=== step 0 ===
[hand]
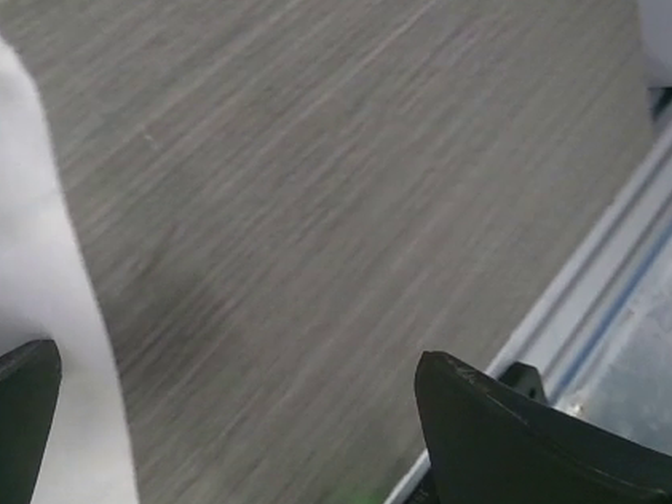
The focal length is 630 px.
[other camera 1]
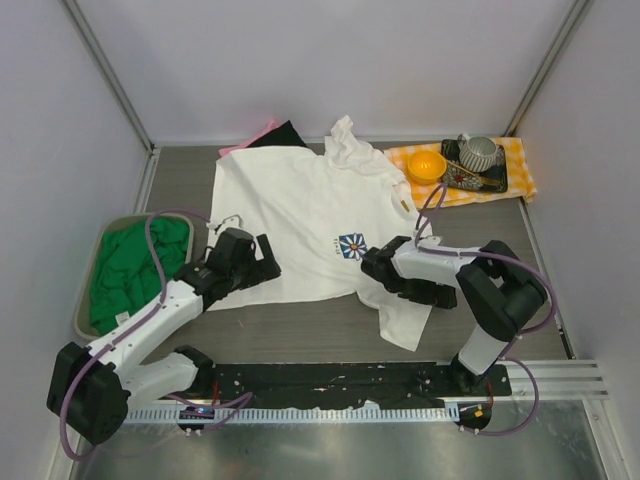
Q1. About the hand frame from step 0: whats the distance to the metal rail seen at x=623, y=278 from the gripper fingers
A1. 29.3 cm

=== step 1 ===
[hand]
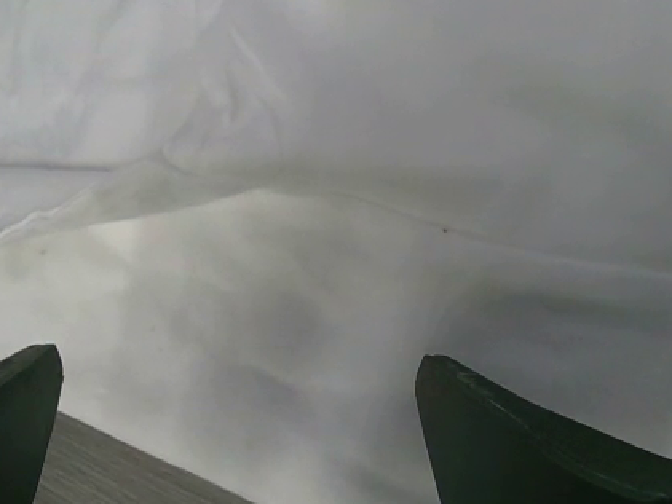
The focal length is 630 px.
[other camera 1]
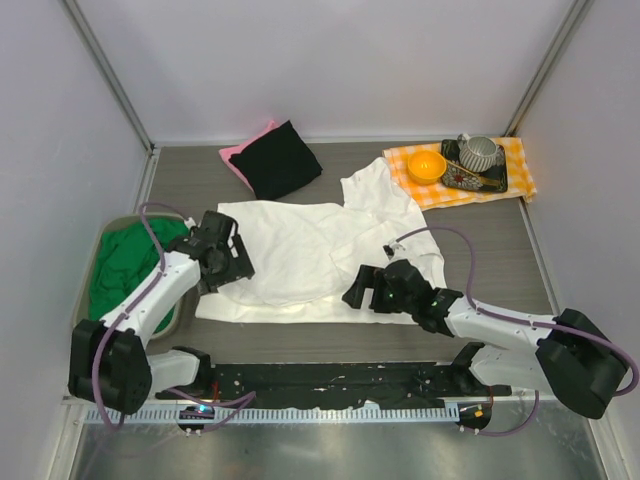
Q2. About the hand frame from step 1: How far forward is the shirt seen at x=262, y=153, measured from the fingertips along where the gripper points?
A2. 5.7 cm

